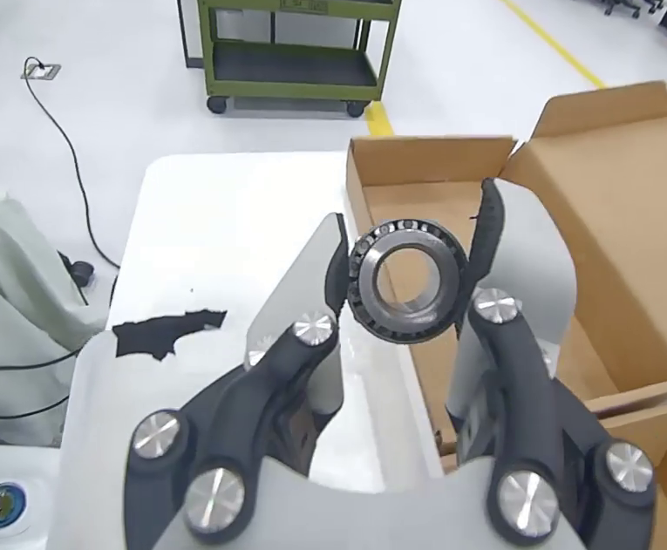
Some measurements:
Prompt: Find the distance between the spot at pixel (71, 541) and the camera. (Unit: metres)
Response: 0.22

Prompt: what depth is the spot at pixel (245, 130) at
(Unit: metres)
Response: 1.46

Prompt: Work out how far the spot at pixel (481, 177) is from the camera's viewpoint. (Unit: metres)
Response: 0.50

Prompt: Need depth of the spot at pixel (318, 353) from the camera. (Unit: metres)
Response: 0.09

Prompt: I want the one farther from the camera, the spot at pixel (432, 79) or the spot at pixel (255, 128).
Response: spot at pixel (432, 79)

